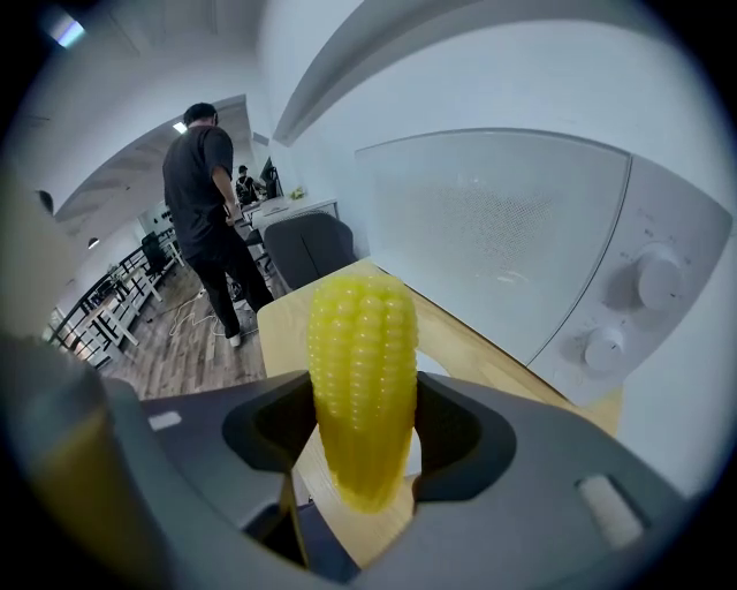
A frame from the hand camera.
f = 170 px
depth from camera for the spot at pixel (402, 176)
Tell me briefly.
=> Seen from the camera, the spot at pixel (402, 176) lies at a depth of 21.1 centimetres.
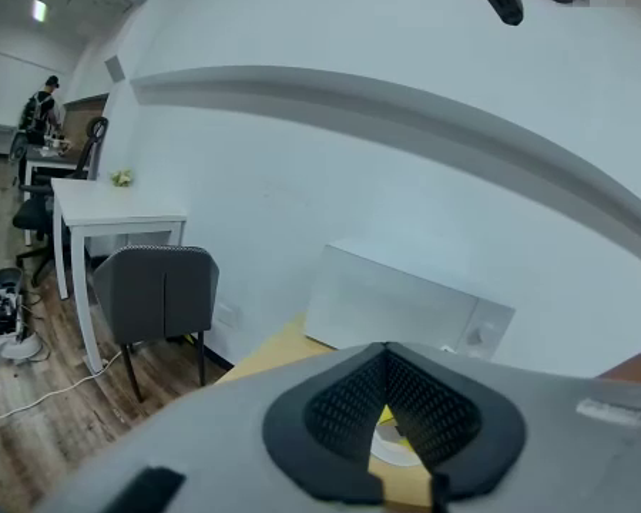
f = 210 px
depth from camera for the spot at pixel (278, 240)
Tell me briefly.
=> Seen from the camera, the spot at pixel (278, 240) lies at a depth of 91.6 centimetres.
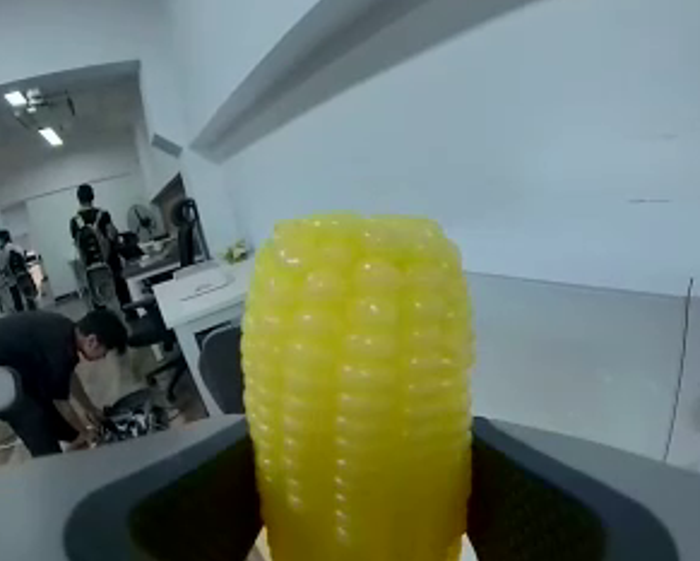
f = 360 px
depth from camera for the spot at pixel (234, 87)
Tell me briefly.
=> Seen from the camera, the spot at pixel (234, 87) lies at a depth of 116.3 centimetres.
